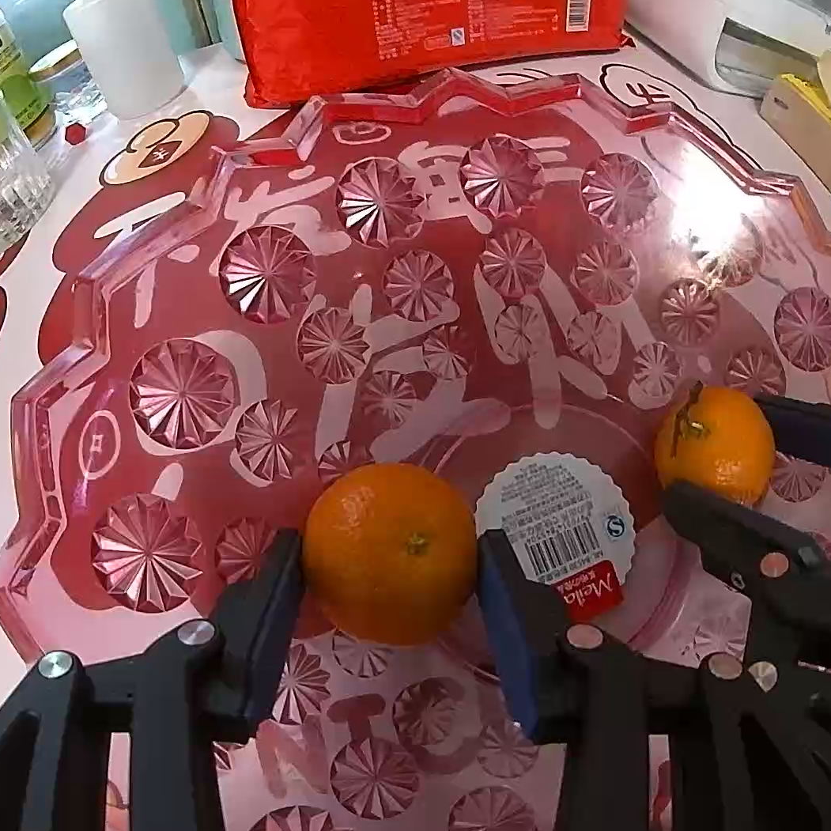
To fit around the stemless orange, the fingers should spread 1.6 inches.
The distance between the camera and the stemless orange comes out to 4.1 inches.
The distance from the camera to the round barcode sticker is 5.5 inches.
